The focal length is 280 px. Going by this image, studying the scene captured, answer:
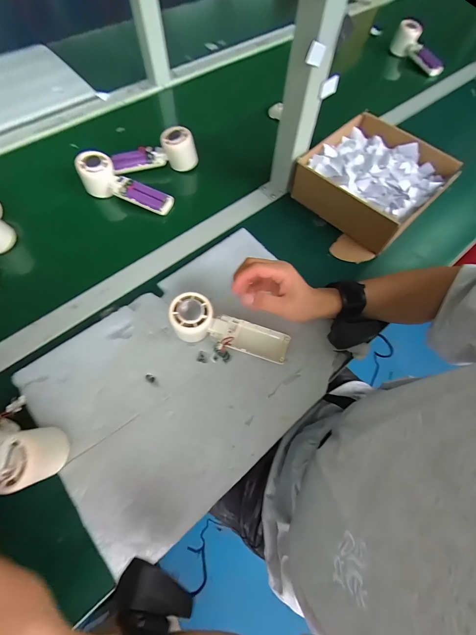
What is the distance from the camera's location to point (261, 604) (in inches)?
17.34

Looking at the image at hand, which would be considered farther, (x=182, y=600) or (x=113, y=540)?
(x=113, y=540)

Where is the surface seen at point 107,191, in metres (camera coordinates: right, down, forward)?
(-0.234, -0.225, 0.495)

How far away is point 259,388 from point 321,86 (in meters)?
0.423

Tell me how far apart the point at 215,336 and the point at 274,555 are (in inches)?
13.43

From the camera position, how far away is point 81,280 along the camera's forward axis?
563mm

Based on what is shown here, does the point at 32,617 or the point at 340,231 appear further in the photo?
the point at 340,231

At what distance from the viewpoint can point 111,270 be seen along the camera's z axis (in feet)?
1.869

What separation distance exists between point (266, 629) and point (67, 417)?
0.437 metres

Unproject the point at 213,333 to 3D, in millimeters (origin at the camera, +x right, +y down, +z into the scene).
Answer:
(-33, 22, 373)

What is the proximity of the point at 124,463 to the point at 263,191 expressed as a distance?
1.604 ft

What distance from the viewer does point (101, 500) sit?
0.309 m

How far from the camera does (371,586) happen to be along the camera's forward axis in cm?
19.2

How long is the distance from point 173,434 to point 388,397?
0.263m

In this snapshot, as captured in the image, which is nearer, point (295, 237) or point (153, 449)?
point (153, 449)

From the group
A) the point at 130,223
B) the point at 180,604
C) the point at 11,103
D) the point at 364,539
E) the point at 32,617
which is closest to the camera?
the point at 32,617

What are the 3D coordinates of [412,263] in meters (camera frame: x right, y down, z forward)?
(0.915, -0.284, 1.454)

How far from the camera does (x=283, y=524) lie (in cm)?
39.0

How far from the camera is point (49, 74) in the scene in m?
0.657

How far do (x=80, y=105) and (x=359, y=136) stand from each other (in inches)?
23.55

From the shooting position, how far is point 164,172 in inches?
21.56

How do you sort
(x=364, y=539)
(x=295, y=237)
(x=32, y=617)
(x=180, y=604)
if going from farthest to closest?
(x=295, y=237) > (x=180, y=604) > (x=364, y=539) > (x=32, y=617)

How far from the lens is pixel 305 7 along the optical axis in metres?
0.342
